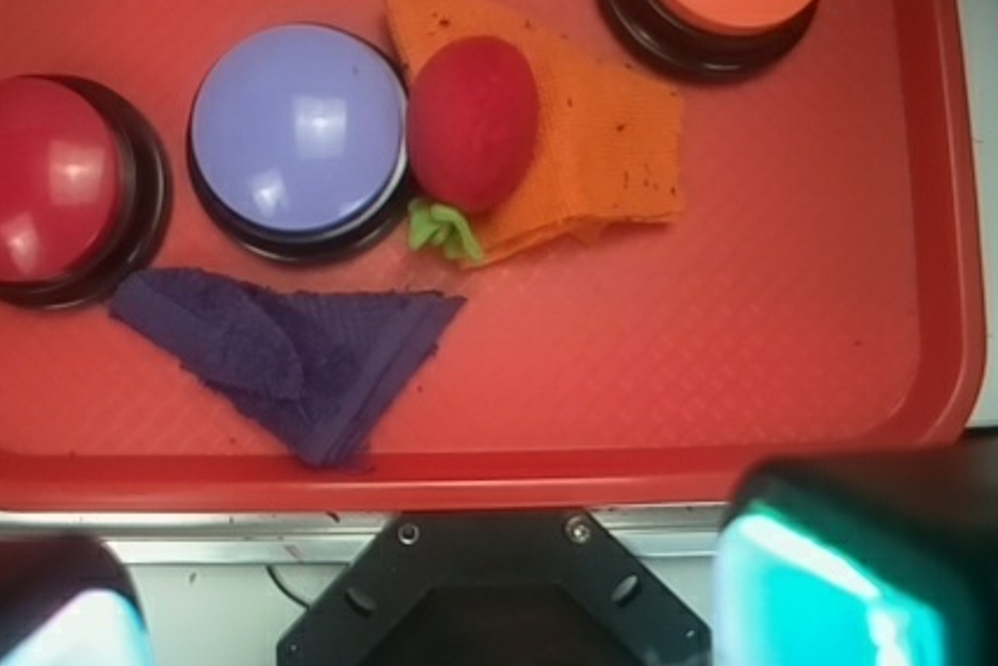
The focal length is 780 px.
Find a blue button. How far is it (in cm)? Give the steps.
Pixel: (298, 137)
Edge pixels: (297, 24), (297, 254)
Span in pixels = 254 - 24 = 230 px
True span: about 7.9 cm
Distance from the camera = focal length * true span / span in pixels = 780 * 7.9 / 230 = 26.8 cm
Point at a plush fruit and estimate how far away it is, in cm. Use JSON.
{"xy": [474, 125], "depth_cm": 23.7}
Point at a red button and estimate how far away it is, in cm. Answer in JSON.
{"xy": [36, 184], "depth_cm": 25.5}
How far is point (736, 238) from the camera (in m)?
0.295
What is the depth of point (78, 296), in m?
0.275
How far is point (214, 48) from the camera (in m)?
0.295
